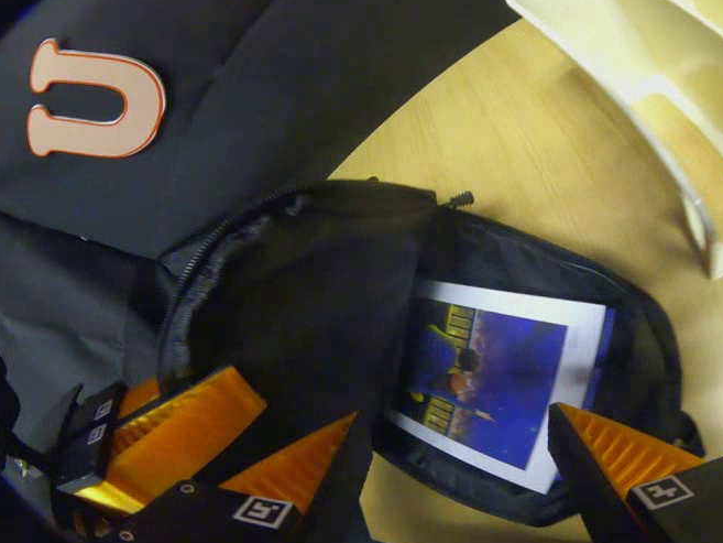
Give the 3D distance separating the tabletop @ 547,161 and the spot at pixel 680,51. Round it. Don't use digits. Answer: Twenty centimetres
Tell me: the spot at pixel 416,173 or the spot at pixel 574,218, which is nearer the camera? Answer: The spot at pixel 574,218
Compared to the tabletop @ 547,161, how much farther from the lens is the spot at pixel 167,164? Round it. Don't use digits. Answer: Twenty-seven centimetres
I'm trying to tell which is farther from the camera, the spot at pixel 400,88 or the spot at pixel 518,207. Answer: The spot at pixel 400,88
Under 30 centimetres from the camera, the spot at pixel 243,139? Return a boolean. Answer: False
